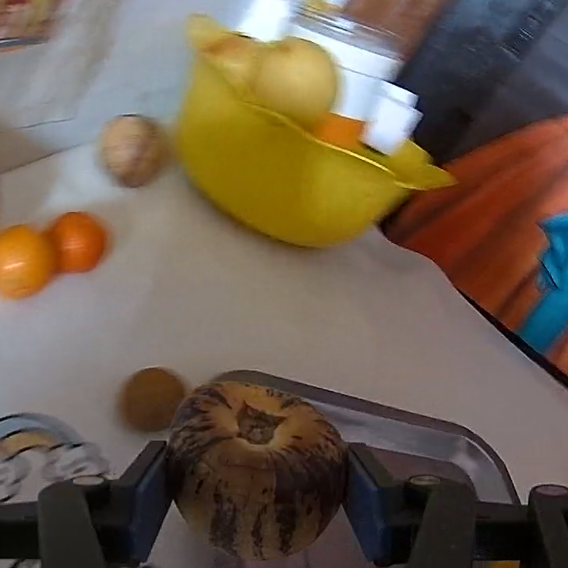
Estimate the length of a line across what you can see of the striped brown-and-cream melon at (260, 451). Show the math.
Actual size ≈ 4.4 cm
Edge pixels: (236, 556), (274, 390)
Apparent size = √((274 − 236)² + (556 − 390)²) = 170 px
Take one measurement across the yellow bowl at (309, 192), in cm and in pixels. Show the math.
Actual size ≈ 15.8 cm
Edge pixels: (178, 120), (390, 210)
Apparent size = √((390 − 178)² + (210 − 120)²) = 230 px
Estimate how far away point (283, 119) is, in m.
0.309
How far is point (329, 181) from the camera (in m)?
0.340
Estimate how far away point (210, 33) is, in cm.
37.9
